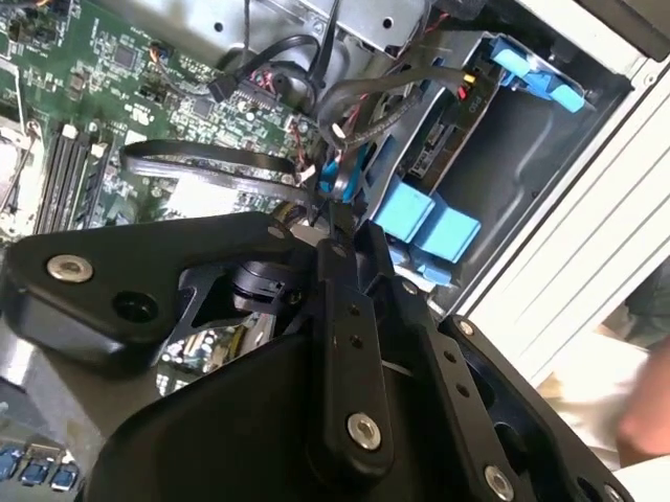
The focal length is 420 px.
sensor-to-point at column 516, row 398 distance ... 3.7 inches.
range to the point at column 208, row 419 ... 2.4 inches.
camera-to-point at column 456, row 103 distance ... 7.2 inches.
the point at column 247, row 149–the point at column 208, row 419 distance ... 10.9 inches.
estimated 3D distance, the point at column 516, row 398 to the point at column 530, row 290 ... 14.7 inches.
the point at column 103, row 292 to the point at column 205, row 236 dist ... 1.2 inches.
